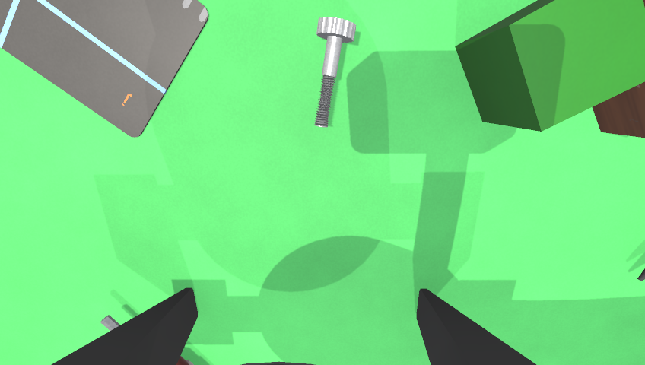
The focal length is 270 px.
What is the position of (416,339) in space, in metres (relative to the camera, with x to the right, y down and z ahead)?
(0.045, 0.075, 0.130)

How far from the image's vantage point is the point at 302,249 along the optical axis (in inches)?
4.57

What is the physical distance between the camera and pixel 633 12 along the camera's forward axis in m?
0.06

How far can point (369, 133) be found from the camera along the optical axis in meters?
0.10

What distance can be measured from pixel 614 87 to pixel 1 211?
0.703 feet

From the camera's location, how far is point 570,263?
0.12 metres

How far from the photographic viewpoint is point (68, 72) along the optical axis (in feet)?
0.31

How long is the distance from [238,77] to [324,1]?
0.04 meters

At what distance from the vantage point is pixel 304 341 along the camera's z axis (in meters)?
0.13

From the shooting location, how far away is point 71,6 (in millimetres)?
89

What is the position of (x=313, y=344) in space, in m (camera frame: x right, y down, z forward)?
(-0.004, 0.079, 0.132)

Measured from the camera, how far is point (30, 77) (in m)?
0.10
